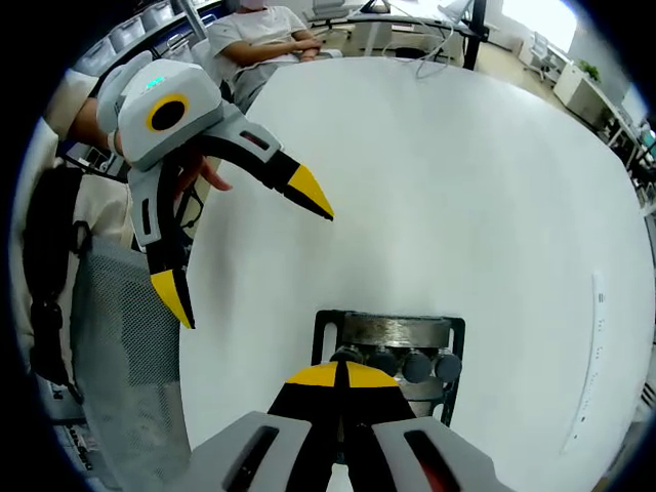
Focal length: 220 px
Tell me which of pixel 245,368 and pixel 203,284 is more distant from the lens.
A. pixel 203,284
B. pixel 245,368
A

which of pixel 377,358 and pixel 482,157 does the camera see from farther away
A. pixel 482,157
B. pixel 377,358
A

Say the depth of pixel 271,234.
A. 22 cm
B. 46 cm
C. 11 cm
A

Depth estimate for pixel 375,345, please.
A. 14 cm
B. 9 cm
C. 6 cm
A

What's the distance from my viewpoint to pixel 508,372?
A. 15 cm
B. 42 cm
C. 25 cm
D. 9 cm
A

Pixel 203,284 from pixel 377,358, distance?
A. 21 cm
B. 14 cm
A

Let me check the distance from pixel 508,372 to pixel 245,368.
A. 16 cm
B. 10 cm
C. 27 cm
D. 6 cm
C

Based on this photo, what's the distance between pixel 271,234 and pixel 482,157?
A. 28 cm
B. 8 cm
C. 18 cm
D. 12 cm
A

